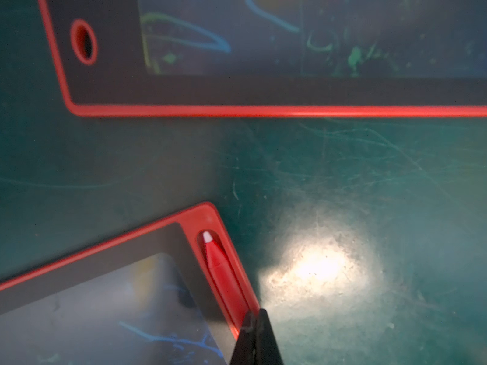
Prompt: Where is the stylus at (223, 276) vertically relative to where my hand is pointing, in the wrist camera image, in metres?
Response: up: 0.019

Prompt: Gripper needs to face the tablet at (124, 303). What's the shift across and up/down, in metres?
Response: left: 0.060; up: 0.006

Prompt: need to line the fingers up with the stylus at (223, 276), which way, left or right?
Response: left

